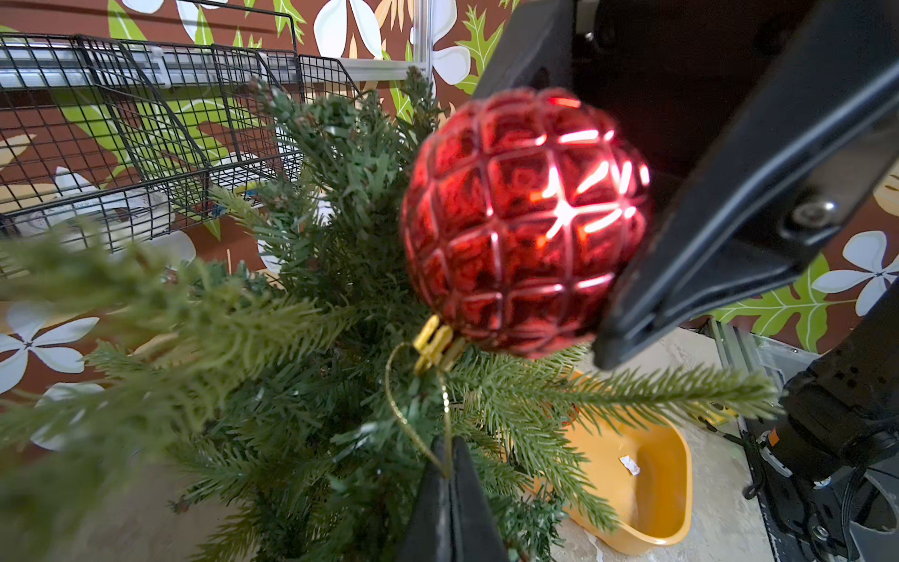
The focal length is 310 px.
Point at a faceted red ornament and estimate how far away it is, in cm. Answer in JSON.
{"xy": [522, 221], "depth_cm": 5.0}
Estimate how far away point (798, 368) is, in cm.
57.6
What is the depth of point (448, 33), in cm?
68.2
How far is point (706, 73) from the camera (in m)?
0.08
